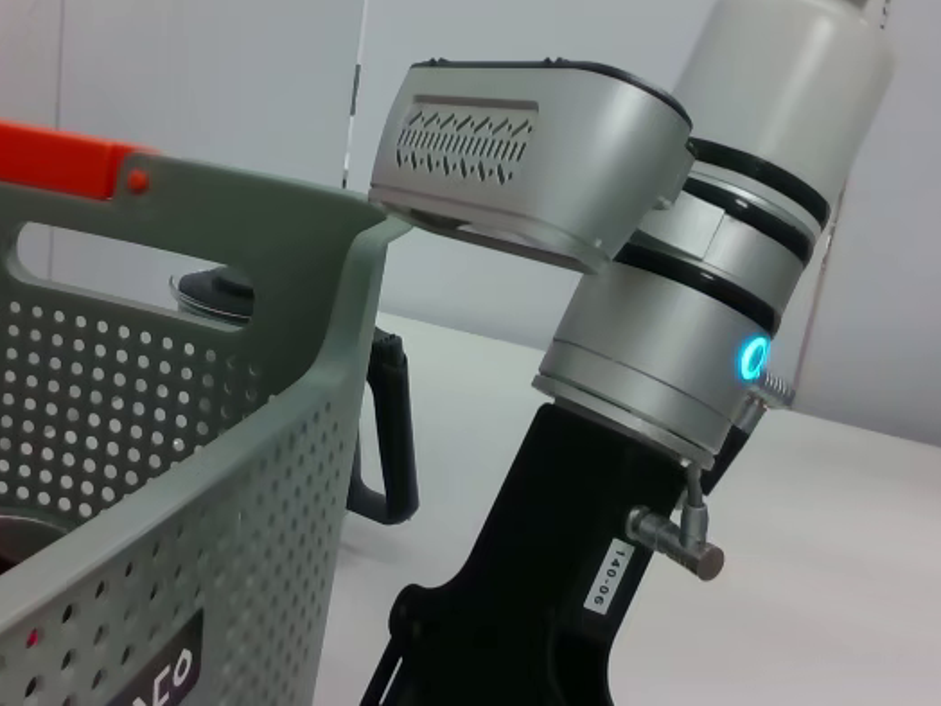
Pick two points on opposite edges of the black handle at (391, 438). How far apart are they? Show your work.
Physical size ~ 8.4 cm
Opposite edges: (379, 523), (405, 354)
Size in pixels = sqrt((405 - 379)**2 + (523 - 354)**2) = 171 px
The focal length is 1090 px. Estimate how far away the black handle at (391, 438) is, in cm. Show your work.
Depth = focal length * physical size / size in pixels = 1090 * 8.4 / 171 = 53.5 cm
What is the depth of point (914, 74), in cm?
78.6
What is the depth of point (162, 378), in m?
0.440
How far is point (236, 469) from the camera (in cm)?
24.9
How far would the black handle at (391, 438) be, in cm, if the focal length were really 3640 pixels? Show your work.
Depth = focal length * physical size / size in pixels = 3640 * 8.4 / 171 = 178.8 cm
